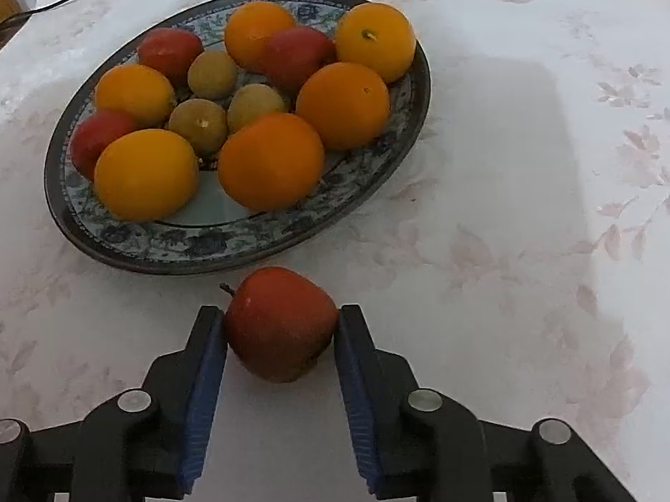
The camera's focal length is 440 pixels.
To set a block down between the red fruit at (279, 323) and the red apple at (102, 127) in the image, which side of the red apple at (102, 127) should it go on, left or right? Right
If a horizontal line swept down the image from its top edge, which would it touch first, the red fruit at (279, 323) or the red apple at (102, 127)? The red apple
A speaker who always confuses left and right asks for 'the left one' of the red apple at (102, 127) and the red fruit at (279, 323) in this picture. Which do they actually want, the red apple at (102, 127) or the red fruit at (279, 323)? The red fruit
If the rule is 'grab the red apple at (102, 127) unless it is farther from the camera than the red fruit at (279, 323)', should the red apple at (102, 127) be grabbed? No
Reading the photo as a north-up map, which of the orange at (272, 163) or the red fruit at (279, 323) would you reach first when walking in from its northern edge? The orange
